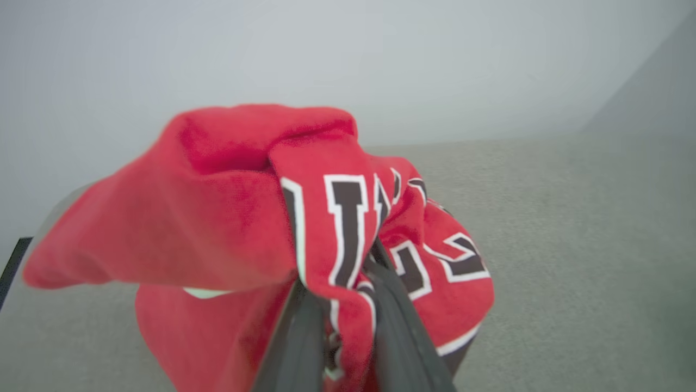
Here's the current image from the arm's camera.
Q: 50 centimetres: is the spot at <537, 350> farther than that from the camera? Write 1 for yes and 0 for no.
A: 0
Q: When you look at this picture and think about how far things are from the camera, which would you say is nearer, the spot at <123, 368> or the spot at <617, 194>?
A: the spot at <123, 368>
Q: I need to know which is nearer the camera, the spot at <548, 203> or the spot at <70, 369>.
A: the spot at <70, 369>
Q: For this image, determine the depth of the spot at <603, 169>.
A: 42.0 centimetres
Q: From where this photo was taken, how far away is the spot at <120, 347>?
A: 21.0 centimetres
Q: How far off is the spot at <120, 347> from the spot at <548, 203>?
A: 48.9 centimetres
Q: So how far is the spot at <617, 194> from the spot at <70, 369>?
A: 66.4 centimetres
